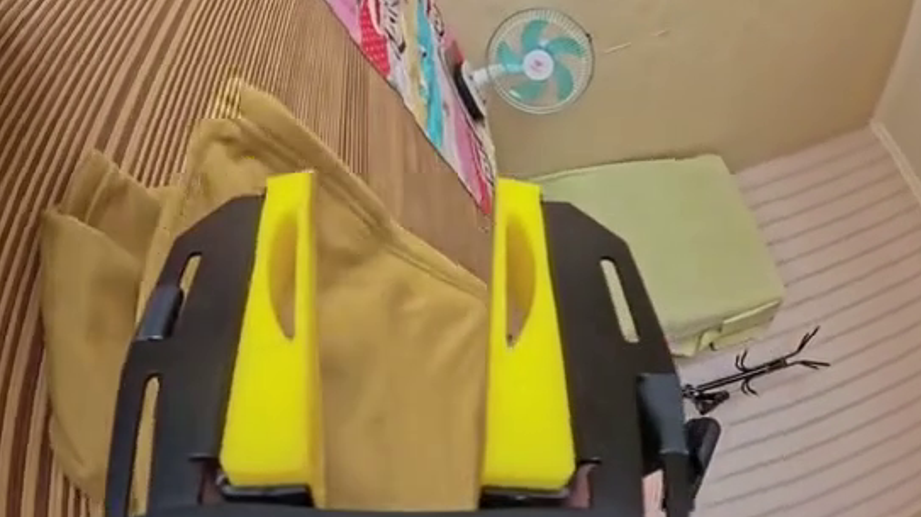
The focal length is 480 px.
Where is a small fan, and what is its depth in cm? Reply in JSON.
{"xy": [541, 63], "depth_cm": 168.8}
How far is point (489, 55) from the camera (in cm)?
177.7
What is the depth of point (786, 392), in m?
2.078
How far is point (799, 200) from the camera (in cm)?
252.8
